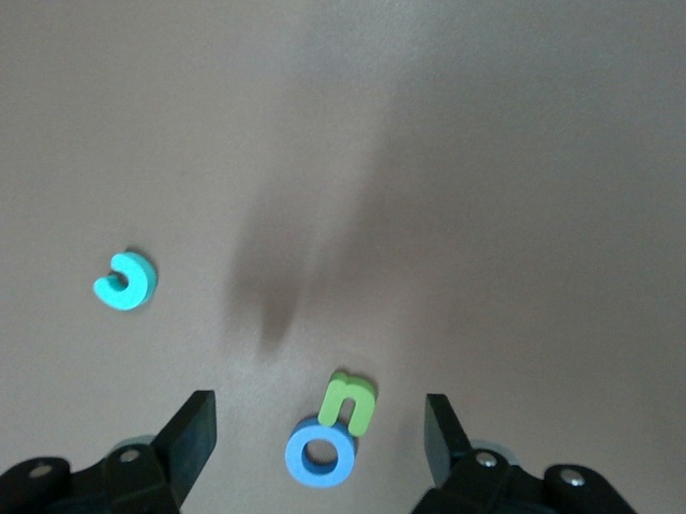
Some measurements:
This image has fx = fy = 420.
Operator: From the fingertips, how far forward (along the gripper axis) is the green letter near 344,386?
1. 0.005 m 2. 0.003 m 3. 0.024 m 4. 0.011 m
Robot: 3. 0.024 m
